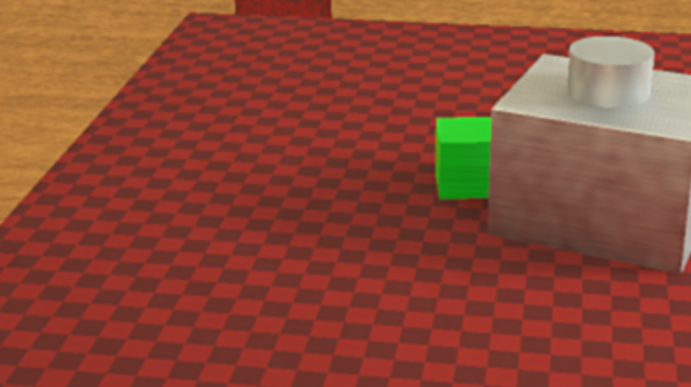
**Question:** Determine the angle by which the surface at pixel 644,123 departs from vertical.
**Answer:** Approximately 89°.

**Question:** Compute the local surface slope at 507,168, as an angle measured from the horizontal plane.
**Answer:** Approximately 90°.

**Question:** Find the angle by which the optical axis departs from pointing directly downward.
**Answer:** Approximately 63°.

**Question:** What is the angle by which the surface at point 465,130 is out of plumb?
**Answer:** Approximately 90°.

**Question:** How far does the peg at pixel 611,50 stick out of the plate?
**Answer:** Approximately 18 mm.

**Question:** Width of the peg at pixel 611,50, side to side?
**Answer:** Approximately 34 mm.

